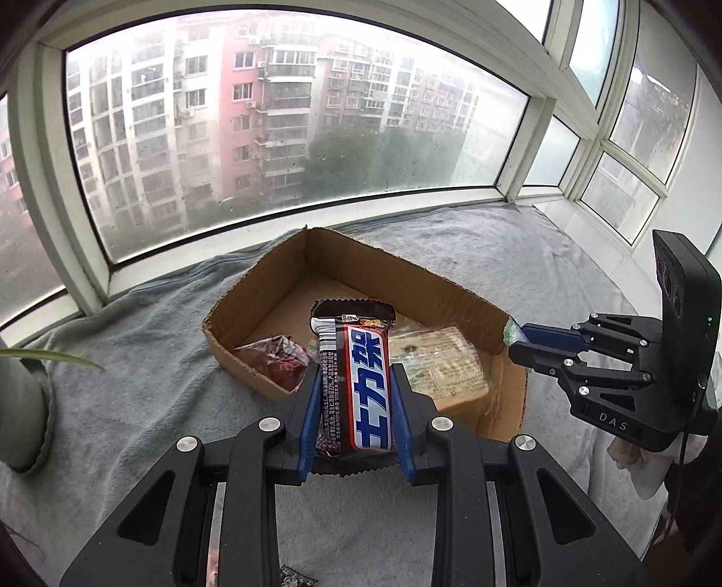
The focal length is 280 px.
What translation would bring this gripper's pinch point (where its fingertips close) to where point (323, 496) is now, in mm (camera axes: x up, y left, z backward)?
(-114, 24, -41)

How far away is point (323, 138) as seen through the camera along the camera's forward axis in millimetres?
317

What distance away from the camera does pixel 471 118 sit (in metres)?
0.416

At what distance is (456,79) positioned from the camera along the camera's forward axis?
33.1 centimetres

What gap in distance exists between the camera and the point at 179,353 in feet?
0.743

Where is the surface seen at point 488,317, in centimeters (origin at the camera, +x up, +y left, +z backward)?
(-1.7, -13.5, -26.0)

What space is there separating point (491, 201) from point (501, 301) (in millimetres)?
367

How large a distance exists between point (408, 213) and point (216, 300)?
0.337 meters

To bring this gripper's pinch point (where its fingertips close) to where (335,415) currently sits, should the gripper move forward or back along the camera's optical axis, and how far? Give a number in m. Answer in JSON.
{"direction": "back", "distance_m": 0.036}

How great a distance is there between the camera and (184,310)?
25.8cm

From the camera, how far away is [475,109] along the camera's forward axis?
1.316 feet

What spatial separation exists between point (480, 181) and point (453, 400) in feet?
1.892

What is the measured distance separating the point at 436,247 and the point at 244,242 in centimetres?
27.7

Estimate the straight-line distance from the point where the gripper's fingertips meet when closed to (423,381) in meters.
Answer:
0.098

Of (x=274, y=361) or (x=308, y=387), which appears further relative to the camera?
(x=274, y=361)

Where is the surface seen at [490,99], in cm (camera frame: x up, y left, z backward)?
(39.8, -26.6, -39.4)

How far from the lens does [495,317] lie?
25.6cm

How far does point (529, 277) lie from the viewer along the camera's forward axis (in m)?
0.411

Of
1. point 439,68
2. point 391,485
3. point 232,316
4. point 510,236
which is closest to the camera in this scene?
point 391,485

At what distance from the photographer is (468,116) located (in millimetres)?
410

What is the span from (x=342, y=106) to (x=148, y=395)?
39.0 cm

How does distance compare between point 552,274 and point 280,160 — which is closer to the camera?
point 280,160

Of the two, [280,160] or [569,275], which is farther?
[569,275]

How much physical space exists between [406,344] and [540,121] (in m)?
0.653

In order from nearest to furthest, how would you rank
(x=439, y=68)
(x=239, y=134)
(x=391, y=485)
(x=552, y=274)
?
(x=391, y=485) → (x=239, y=134) → (x=439, y=68) → (x=552, y=274)

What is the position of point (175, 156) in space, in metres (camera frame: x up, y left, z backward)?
(0.155, 0.195, -0.224)

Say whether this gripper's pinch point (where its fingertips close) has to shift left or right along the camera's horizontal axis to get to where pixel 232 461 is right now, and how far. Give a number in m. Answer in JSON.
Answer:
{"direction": "left", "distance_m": 0.031}
